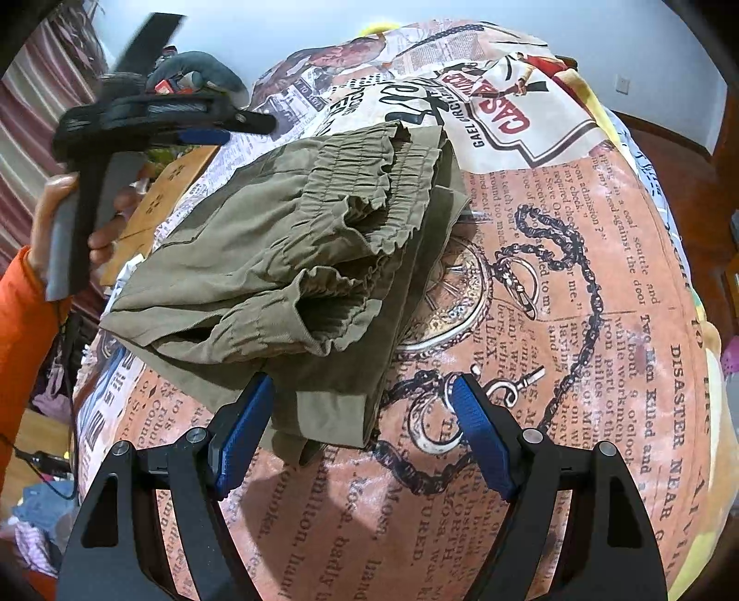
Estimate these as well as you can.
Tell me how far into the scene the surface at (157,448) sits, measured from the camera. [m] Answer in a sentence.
In this image, the depth of the surface at (157,448) is roughly 0.064 metres.
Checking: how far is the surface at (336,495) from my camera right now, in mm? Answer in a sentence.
The surface at (336,495) lies at roughly 109 millimetres from the camera.
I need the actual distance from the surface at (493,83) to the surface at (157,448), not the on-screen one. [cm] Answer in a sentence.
From the surface at (493,83) to the surface at (157,448) it is 43.4 centimetres.
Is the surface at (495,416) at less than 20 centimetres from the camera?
yes
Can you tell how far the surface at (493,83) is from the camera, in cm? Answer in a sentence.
The depth of the surface at (493,83) is 24.4 centimetres.
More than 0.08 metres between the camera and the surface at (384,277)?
yes
